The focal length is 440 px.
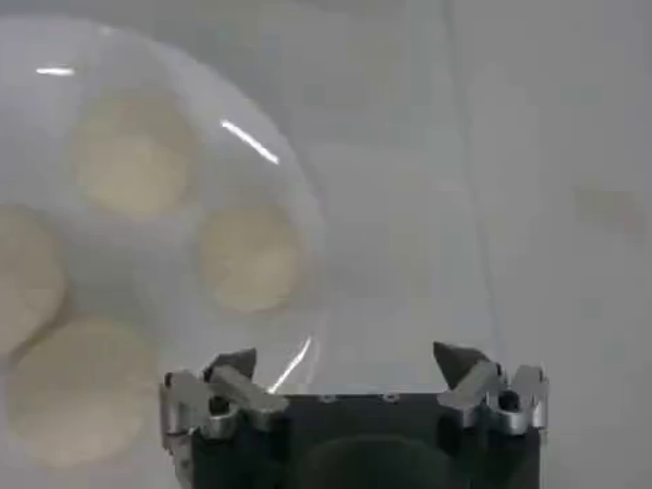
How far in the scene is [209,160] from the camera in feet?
1.077

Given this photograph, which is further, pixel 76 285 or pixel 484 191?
pixel 484 191

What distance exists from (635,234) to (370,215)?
21.8cm

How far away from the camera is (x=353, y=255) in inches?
15.34

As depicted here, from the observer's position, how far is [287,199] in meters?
0.353

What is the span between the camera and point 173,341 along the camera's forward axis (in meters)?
0.299

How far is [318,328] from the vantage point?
14.05 inches

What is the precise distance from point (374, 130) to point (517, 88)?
15.1cm

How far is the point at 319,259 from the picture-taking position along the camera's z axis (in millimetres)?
363

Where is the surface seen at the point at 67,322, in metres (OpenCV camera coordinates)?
(-0.157, 0.048, 0.268)

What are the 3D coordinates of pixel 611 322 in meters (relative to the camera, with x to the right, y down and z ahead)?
(0.242, 0.066, 0.369)

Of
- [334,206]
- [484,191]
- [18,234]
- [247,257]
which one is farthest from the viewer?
[484,191]

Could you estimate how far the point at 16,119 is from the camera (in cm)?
26.6

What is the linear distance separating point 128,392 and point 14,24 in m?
0.227

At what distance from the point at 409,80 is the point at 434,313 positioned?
241 millimetres

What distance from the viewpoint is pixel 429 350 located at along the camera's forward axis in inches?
16.60

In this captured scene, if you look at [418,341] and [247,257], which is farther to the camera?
[418,341]

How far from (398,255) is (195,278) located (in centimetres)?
19.2

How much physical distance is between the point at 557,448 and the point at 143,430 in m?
0.364

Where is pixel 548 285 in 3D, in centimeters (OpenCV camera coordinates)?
(21.0, 3.8, 41.3)

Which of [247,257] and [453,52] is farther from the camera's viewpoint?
[453,52]

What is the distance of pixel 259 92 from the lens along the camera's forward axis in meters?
0.370

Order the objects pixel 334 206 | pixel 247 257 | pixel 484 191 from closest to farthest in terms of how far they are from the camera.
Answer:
pixel 247 257, pixel 334 206, pixel 484 191
